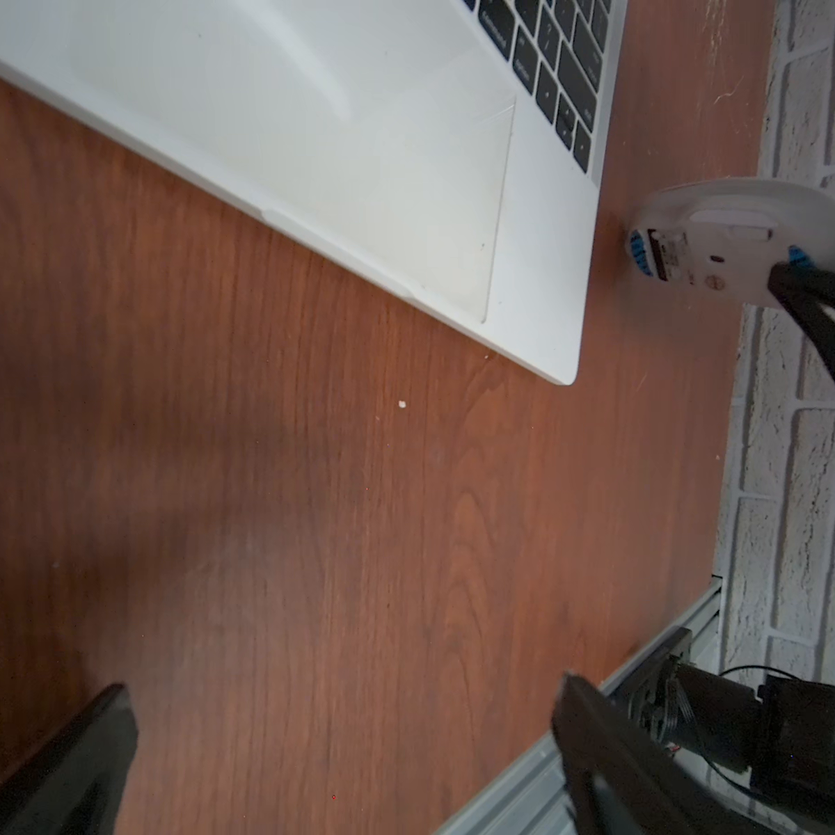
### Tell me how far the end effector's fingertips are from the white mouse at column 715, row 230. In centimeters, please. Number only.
27.4

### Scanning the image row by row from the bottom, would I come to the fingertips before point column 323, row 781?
Nope

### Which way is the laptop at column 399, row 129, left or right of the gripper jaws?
right

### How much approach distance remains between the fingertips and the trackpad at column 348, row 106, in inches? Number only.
3.4

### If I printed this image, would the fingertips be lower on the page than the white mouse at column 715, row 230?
Yep

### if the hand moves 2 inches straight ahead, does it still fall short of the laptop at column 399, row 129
Yep

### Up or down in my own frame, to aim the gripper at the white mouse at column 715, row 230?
up

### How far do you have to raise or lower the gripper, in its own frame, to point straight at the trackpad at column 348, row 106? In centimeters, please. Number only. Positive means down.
-10.4

